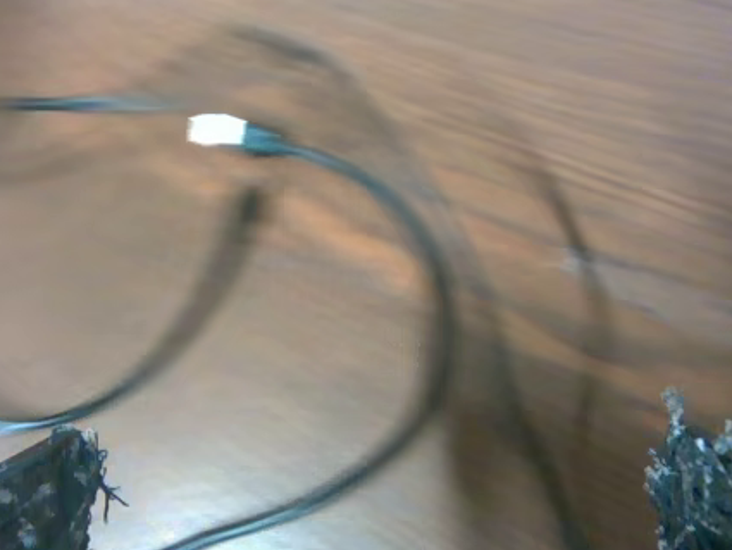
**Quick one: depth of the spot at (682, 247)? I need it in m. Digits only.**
0.212

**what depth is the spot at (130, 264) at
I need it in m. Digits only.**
0.250

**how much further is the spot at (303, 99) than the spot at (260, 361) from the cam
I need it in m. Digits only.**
0.053

